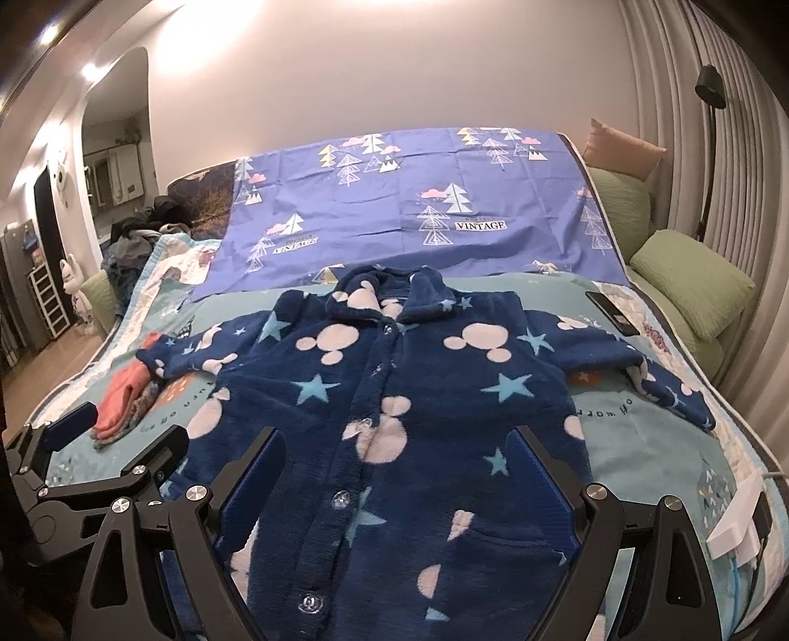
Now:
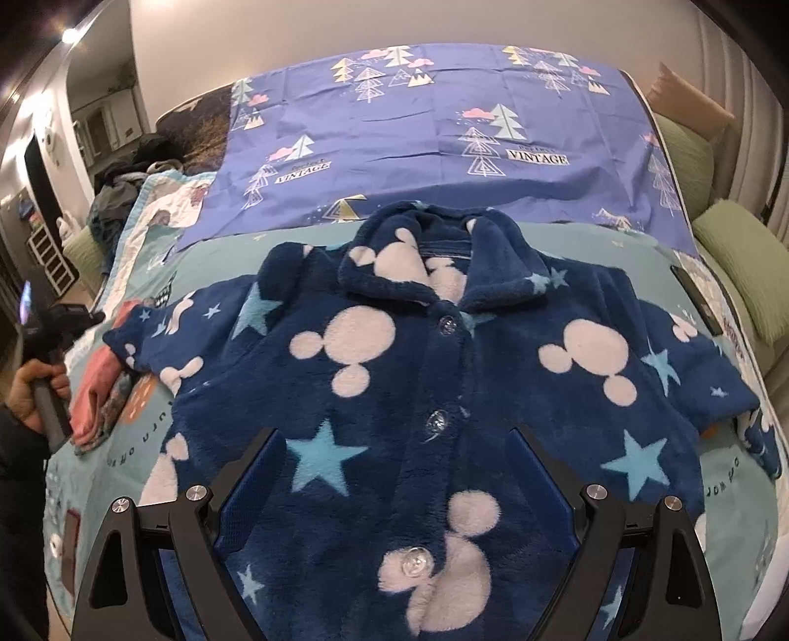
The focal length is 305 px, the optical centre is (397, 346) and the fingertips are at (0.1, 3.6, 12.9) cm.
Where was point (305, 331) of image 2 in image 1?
[305, 337]
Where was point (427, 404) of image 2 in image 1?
[373, 363]
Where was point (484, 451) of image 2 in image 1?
[404, 381]
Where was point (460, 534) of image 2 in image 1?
[387, 415]
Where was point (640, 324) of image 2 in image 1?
[520, 320]
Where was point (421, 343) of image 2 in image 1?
[372, 339]
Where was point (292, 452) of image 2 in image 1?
[297, 387]
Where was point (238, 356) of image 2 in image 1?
[262, 351]
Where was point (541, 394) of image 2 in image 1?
[442, 359]
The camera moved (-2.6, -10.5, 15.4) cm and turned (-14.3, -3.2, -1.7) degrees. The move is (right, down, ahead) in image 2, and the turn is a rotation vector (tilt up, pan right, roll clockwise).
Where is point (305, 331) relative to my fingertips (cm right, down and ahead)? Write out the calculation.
Match in image 1: (305, 337)
Lens distortion: small
With the camera's turn undone = (305, 337) rotated by (14.3, 3.2, 1.7) degrees = (322, 257)
Shift in y = 257 - 331 = -74 px
Pixels from centre = 257 - 346 = -89 px
Depth = (focal length * move down - pixels from centre * move ahead) / shift = (305 * (-10.5) - (-89) * 15.4) / (-74) = (-3202.5 - (-1370.6)) / (-74) = -1831.9 / (-74) = 24.8 cm
Right of the camera ≈ -7.7 cm
Down from the camera ≈ -1.2 cm
From the fingertips = (right, down, depth) - fingertips = (-7.7, -1.2, 24.8) - (0.1, 3.6, 12.9) = (-7.8, -4.8, 11.9) cm
Between the fingers? no
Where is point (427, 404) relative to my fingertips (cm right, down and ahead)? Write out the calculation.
Match in image 1: (373, 363)
Lens distortion: small
With the camera's turn undone = (373, 363) rotated by (14.3, 3.2, 1.7) degrees = (391, 286)
Shift in y = 286 - 404 = -118 px
Pixels from centre = 286 - 346 = -60 px
Depth = (focal length * move down - pixels from centre * move ahead) / shift = (305 * (-10.5) - (-60) * 15.4) / (-118) = (-3202.5 - (-924)) / (-118) = -2278.5 / (-118) = 19.3 cm
Right of the camera = (x - centre x) * depth / focal length = (427 - 397) * 19.3 / 305 = 1.9 cm
Down from the camera = (y - centre y) * depth / focal length = (404 - 346) * 19.3 / 305 = 3.7 cm
From the fingertips = (right, down, depth) - fingertips = (1.9, 3.7, 19.3) - (0.1, 3.6, 12.9) = (1.8, 0.1, 6.4) cm
Between the fingers? no
